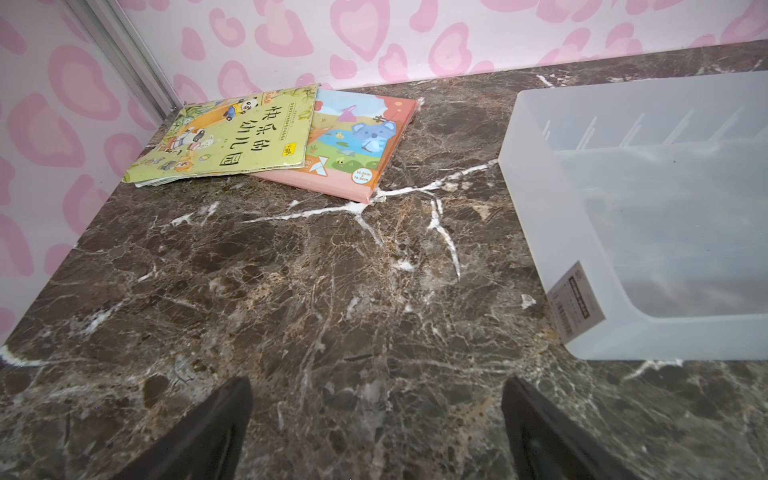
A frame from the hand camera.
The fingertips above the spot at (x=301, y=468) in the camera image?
Yes.
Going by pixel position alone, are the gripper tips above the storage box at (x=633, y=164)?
No.
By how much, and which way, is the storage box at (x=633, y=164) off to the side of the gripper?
I need to move sideways to line up with the storage box, and the move is 215 mm to the right.
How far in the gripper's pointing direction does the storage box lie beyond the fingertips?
The fingertips would draw even with the storage box after a forward move of 164 mm.
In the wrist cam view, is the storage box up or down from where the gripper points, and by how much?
In the wrist camera image, the vertical offset of the storage box from the gripper's pointing line is 39 mm up.
